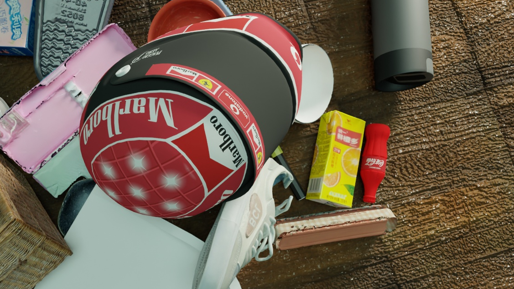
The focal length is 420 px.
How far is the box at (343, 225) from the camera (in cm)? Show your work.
Endpoints: (276, 235), (395, 217)
Real span ≈ 17.9 cm
Span in the image = √((395 − 276)² + (235 − 217)²) = 120 px
Depth = focal length × real span ÷ span in the image = 420 × 17.9 ÷ 120 = 62.6 cm
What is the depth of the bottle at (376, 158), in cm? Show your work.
Endpoints: (379, 123), (368, 202)
Real span ≈ 12.1 cm
Span in the image = √((379 − 368)² + (202 − 123)²) = 80 px
Depth = focal length × real span ÷ span in the image = 420 × 12.1 ÷ 80 = 63.5 cm
